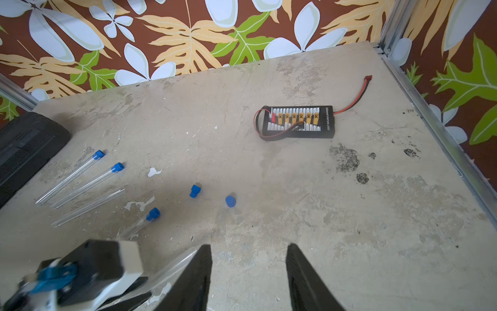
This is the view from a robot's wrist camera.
TCP to the loose stoppers @ (195, 190) along tool axis = 8 inches.
the held tube @ (175, 266) relative offset (hand frame) = 5 inches left, then 7 inches down, then 4 inches forward.
left or right the loose stoppers @ (195, 190) = Left.
